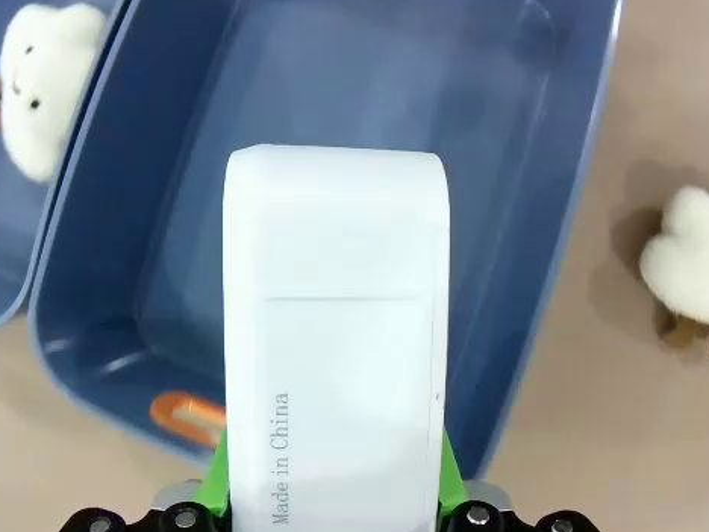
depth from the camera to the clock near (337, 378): 10.6 centimetres.
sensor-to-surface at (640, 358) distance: 28.0 centimetres.
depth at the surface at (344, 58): 28.7 centimetres.
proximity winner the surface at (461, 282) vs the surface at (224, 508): The surface at (224, 508).
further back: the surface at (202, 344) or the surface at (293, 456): The surface at (202, 344).
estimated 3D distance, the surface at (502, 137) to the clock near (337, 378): 21.3 centimetres.
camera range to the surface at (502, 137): 28.0 centimetres.
